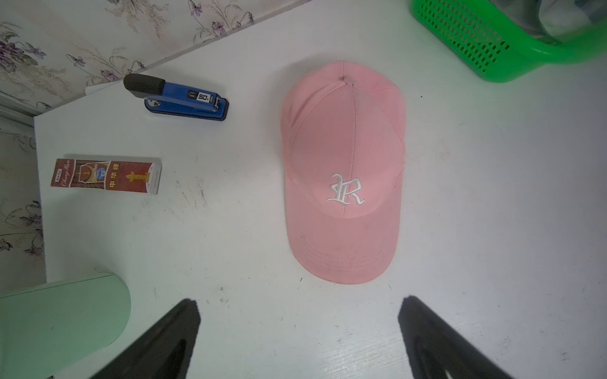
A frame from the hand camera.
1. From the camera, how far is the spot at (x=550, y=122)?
30.0 centimeters
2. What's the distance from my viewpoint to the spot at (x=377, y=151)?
22.9 centimeters
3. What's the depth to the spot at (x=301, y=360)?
29.0 centimeters
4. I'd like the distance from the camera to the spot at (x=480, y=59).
29.7 centimeters
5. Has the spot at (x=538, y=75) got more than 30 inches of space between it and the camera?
no
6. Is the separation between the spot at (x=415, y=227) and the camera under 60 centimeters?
yes
